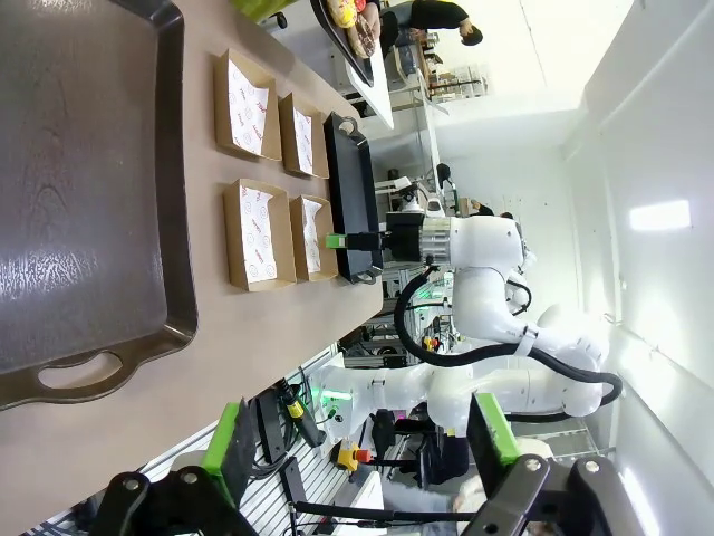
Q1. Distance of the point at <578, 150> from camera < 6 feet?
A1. No.

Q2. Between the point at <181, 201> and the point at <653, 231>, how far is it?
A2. 10 feet.

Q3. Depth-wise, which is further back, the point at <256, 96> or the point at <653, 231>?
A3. The point at <653, 231>.

